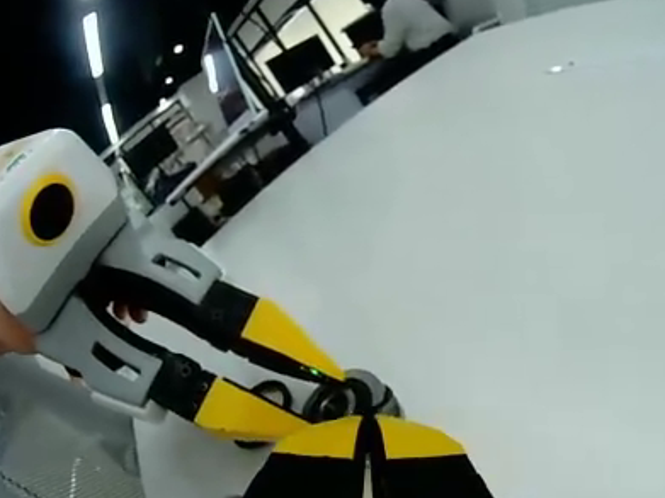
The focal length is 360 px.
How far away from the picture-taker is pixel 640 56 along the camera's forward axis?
0.812 feet

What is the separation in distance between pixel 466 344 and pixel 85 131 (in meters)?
5.142

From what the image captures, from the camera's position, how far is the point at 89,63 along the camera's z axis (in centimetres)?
245.4

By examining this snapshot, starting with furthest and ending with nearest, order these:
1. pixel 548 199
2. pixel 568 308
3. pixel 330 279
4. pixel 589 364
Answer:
1. pixel 330 279
2. pixel 548 199
3. pixel 568 308
4. pixel 589 364

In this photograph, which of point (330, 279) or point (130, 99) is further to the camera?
point (130, 99)

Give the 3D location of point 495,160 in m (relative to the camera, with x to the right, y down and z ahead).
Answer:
(0.129, -0.070, 0.259)

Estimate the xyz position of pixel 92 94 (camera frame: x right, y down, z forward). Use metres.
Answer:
(-2.836, -1.739, 3.222)

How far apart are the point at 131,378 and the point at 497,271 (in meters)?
0.177

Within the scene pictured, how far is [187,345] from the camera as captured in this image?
31.9 centimetres

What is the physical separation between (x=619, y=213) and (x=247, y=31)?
5233 mm

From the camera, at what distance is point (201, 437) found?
0.201 metres

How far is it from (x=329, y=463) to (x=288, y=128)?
82.4 centimetres

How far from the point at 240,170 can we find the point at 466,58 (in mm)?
3055

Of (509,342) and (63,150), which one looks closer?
(63,150)

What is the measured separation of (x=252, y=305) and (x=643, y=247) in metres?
0.179

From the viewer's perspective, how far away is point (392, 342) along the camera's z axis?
0.179 metres

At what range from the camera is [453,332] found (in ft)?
0.524

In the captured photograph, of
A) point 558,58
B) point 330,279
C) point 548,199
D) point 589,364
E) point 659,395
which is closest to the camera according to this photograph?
point 659,395

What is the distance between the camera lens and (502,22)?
1.700m

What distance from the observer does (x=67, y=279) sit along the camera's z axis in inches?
4.76

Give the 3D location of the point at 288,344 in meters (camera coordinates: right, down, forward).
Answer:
(-0.018, 0.039, 0.143)

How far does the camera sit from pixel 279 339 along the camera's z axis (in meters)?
0.143
